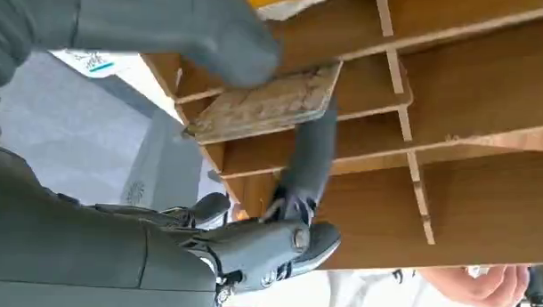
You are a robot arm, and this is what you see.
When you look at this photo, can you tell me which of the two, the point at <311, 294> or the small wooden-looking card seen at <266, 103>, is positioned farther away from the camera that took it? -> The point at <311, 294> is further away.
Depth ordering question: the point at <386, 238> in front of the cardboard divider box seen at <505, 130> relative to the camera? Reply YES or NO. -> NO
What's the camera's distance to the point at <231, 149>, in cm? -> About 21.9 centimetres.
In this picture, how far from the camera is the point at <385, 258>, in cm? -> It's roughly 23.3 centimetres from the lens.
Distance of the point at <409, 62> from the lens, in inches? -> Approximately 7.6 inches.
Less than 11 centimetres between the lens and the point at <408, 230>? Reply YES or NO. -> NO
